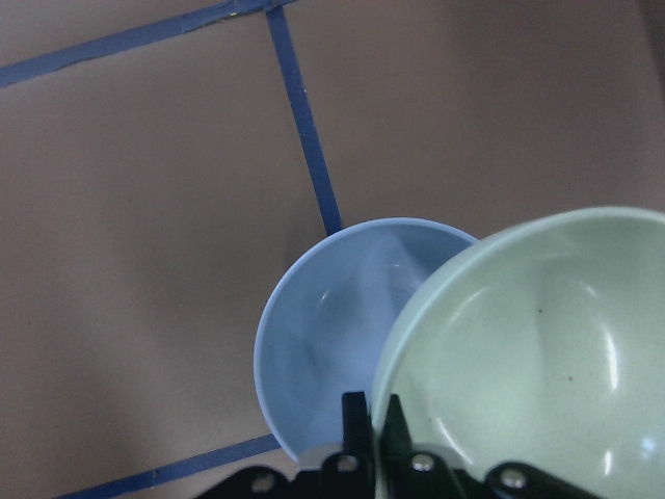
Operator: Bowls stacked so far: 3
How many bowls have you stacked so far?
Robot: I have stacked 3 bowls so far.
Operator: Find how much deeper the blue bowl at (323, 343) is than the green bowl at (540, 343) in this image. Report lengths in millimeters. Leave out the unit.
Robot: 84
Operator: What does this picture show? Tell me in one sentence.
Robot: It shows my gripper at the rim of a pale green bowl, with a light blue bowl beyond it on a brownish surface marked with blue tape.
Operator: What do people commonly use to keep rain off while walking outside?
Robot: An umbrella
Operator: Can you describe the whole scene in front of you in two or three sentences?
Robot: My gripper is holding a pale green bowl by its rim at the lower right of the view. Behind it, a light blue bowl is partly hidden on a brownish surface. Strips of blue tape run across that surface.
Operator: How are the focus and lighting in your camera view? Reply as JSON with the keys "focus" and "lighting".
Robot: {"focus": "slightly soft", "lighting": "somewhat dim, with bright reflections inside the nearest bowl"}
